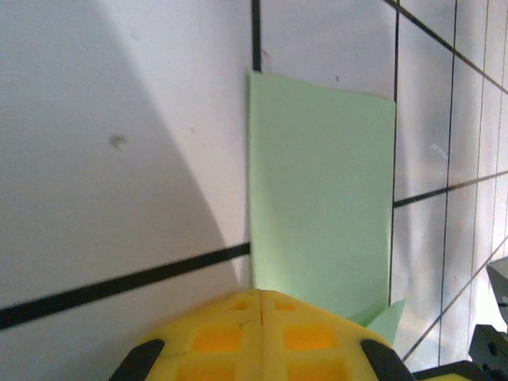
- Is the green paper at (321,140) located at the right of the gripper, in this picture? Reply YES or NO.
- YES
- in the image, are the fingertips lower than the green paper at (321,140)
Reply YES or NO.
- YES.
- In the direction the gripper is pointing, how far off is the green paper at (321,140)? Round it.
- 4 cm in the pointing direction.
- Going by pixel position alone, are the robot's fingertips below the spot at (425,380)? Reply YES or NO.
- NO.
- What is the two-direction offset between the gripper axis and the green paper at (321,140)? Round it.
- Go 2 cm right and 4 cm up.
